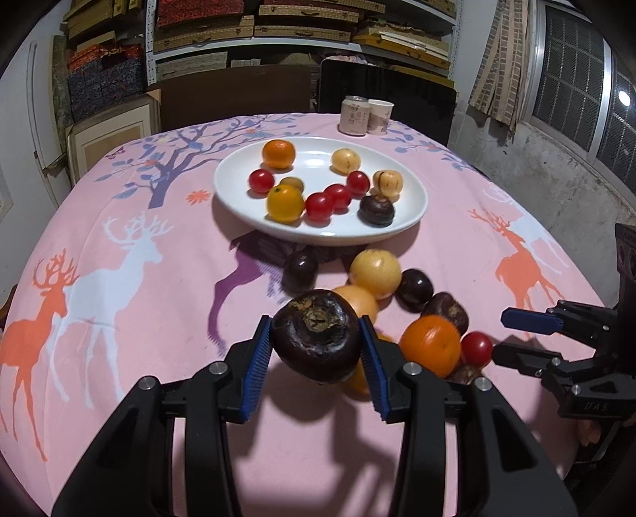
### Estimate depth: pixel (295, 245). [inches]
9.1 in.

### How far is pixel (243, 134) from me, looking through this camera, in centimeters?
45.8 cm.

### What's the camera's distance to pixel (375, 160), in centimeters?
34.8 cm.

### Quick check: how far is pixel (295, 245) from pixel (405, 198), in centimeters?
16.0 cm.

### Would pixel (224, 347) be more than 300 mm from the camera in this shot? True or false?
False.

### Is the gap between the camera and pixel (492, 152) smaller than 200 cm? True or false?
True.

